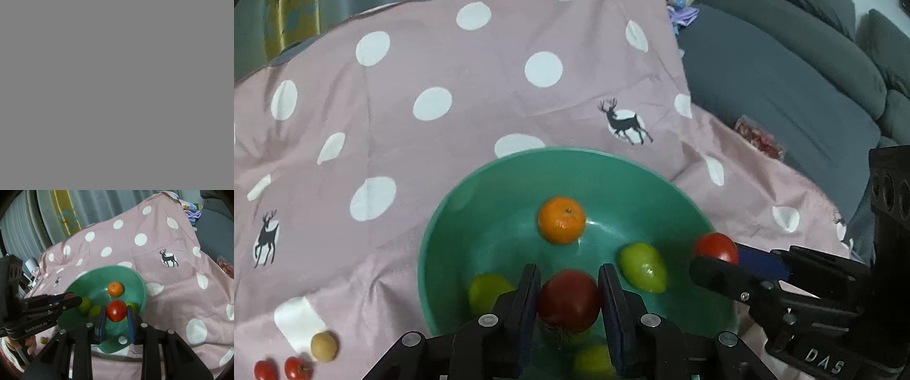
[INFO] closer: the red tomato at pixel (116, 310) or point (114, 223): red tomato at pixel (116, 310)
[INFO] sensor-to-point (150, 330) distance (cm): 6.8
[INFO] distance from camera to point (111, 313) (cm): 10.6
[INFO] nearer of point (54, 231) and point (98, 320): point (98, 320)
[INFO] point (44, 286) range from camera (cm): 46.1
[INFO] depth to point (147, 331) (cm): 6.7
